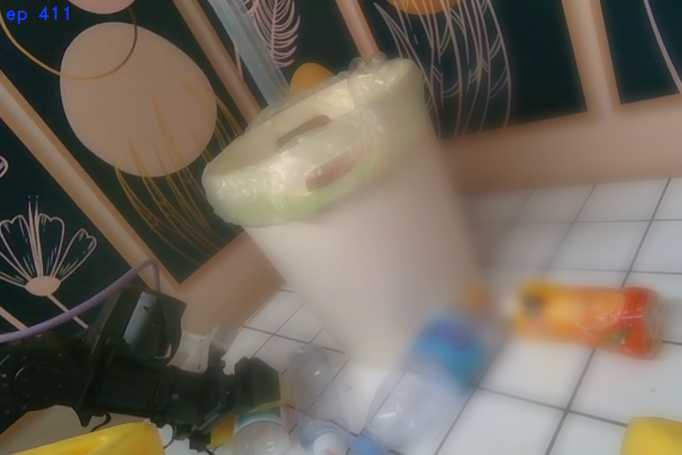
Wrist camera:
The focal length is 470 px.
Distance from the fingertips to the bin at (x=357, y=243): 15.2 inches.
